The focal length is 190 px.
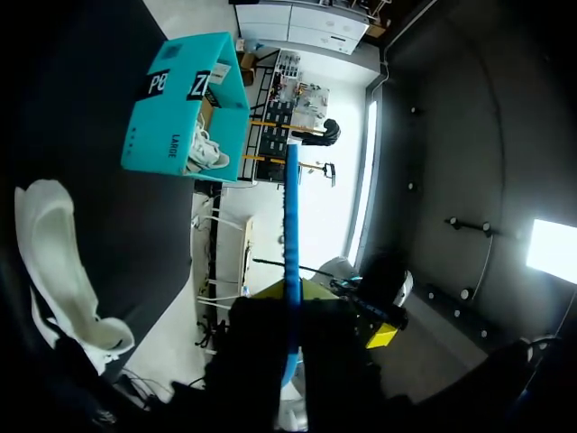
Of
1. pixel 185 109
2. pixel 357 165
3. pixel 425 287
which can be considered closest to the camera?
pixel 185 109

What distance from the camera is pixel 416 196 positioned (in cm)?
278.6

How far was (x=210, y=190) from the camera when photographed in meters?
2.169

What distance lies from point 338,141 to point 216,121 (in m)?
2.986

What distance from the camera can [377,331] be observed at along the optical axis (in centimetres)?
16.0

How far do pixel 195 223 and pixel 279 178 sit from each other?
1371 millimetres

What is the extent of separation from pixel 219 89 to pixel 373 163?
2.978 metres

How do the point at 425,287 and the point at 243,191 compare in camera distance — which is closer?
the point at 425,287

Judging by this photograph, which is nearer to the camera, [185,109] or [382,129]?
[185,109]

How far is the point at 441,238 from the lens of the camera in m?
2.154

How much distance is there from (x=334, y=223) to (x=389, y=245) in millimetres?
1174

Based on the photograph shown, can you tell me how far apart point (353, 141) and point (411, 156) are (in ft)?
3.766

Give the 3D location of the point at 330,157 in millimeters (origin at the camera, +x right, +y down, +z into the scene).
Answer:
(662, -962, 3215)

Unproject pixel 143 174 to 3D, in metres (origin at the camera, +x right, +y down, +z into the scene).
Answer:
(-0.324, -0.081, 0.312)

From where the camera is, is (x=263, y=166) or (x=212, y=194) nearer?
(x=212, y=194)

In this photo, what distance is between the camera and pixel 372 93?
307.6cm

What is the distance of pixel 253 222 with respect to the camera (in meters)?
3.167

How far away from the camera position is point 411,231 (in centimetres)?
283.4

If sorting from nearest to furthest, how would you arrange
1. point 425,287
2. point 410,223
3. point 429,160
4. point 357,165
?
point 425,287, point 429,160, point 410,223, point 357,165

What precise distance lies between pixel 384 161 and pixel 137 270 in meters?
3.524

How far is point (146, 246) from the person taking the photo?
1.144ft

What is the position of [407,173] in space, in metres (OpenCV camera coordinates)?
(2.141, -0.713, 3.021)

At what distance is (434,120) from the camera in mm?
2285
